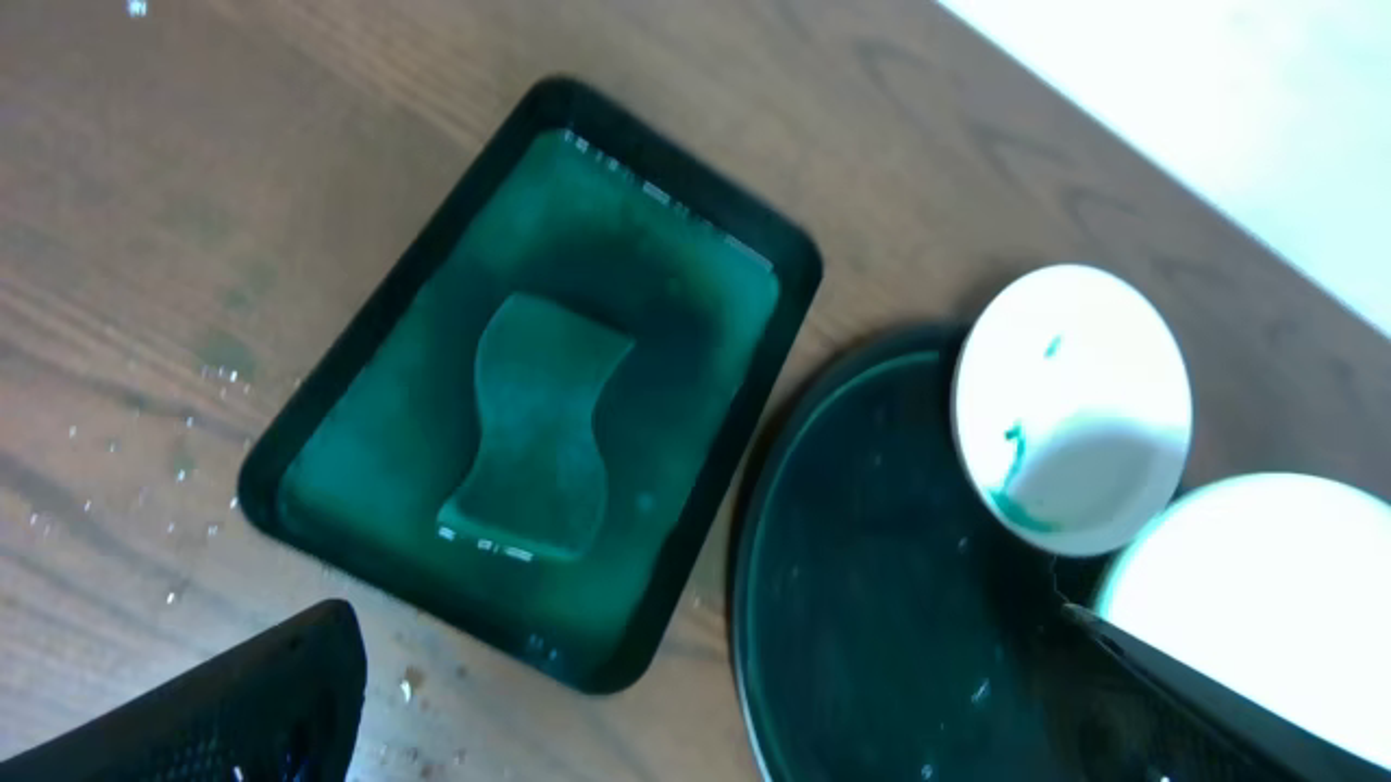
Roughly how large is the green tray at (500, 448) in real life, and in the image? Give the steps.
Physical size ≈ 26.6 cm
Opposite edges: (424, 607), (660, 139)
Size in pixels = √((660 − 424)² + (607 − 139)²) = 524 px
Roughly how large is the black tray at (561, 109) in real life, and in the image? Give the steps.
Physical size ≈ 26.6 cm
Opposite edges: (424, 607), (661, 137)
Size in pixels = √((661 − 424)² + (607 − 137)²) = 526 px
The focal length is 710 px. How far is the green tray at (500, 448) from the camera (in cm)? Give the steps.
Depth = focal length × physical size / size in pixels = 710 × 26.6 / 524 = 36.0 cm
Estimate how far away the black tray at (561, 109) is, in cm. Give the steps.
Depth = focal length × physical size / size in pixels = 710 × 26.6 / 526 = 35.9 cm
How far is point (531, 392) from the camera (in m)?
0.355
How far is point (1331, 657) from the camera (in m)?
0.347
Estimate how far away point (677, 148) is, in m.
0.383
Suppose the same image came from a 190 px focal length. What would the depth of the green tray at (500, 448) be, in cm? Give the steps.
Depth = focal length × physical size / size in pixels = 190 × 26.6 / 524 = 9.6 cm
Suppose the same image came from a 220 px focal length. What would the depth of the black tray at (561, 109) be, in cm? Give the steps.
Depth = focal length × physical size / size in pixels = 220 × 26.6 / 526 = 11.1 cm
